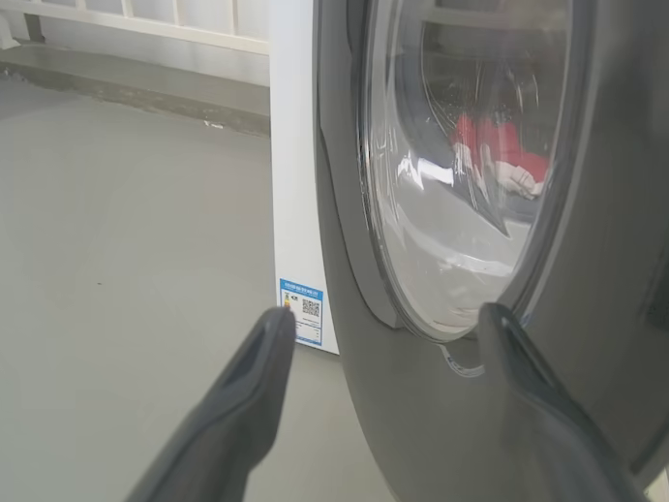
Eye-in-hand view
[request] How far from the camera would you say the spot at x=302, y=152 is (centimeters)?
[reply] 54.5
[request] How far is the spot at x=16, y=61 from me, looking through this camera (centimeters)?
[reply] 134.4
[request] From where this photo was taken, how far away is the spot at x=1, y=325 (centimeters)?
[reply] 78.2
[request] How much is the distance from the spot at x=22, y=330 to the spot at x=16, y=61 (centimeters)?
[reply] 94.4
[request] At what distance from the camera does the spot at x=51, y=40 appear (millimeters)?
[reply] 1408
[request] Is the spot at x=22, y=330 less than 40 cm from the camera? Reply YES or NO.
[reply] NO
